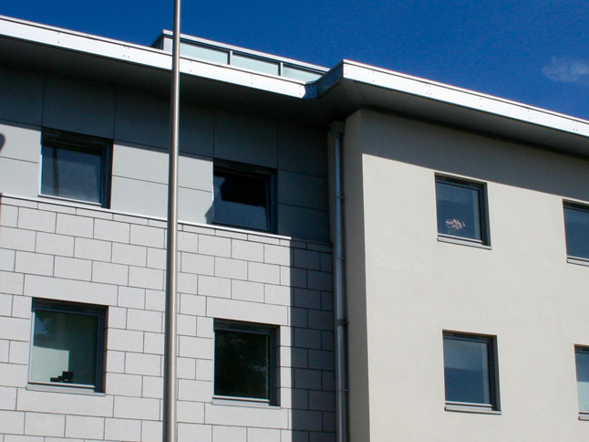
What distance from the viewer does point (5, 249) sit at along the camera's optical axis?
13.9 metres

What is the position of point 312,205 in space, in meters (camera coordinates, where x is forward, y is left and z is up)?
(16.90, -0.29, 0.24)

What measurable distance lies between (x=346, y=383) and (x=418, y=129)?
4.31m

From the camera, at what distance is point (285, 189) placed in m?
16.7

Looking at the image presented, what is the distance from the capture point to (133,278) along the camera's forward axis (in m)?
14.7

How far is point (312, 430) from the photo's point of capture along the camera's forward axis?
15.5m

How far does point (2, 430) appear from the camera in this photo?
13.2 meters

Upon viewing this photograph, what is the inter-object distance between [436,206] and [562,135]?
9.27ft

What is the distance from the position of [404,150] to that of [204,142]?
3175mm

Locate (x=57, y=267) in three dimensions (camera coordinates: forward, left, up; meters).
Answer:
(14.20, 3.19, -0.62)

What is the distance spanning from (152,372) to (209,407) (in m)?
0.95

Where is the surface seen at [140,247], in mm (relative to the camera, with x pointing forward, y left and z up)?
(14894, 2173, -382)

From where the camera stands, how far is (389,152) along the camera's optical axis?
1653 centimetres

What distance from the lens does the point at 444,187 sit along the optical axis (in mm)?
17192

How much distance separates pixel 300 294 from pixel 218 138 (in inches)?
108

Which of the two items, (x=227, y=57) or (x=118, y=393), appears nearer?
(x=118, y=393)

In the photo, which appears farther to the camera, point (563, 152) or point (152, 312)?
point (563, 152)

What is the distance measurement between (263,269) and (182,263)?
1.35 meters

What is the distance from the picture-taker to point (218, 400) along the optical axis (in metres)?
14.8

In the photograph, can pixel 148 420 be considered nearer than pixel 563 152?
Yes

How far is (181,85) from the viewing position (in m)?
15.8
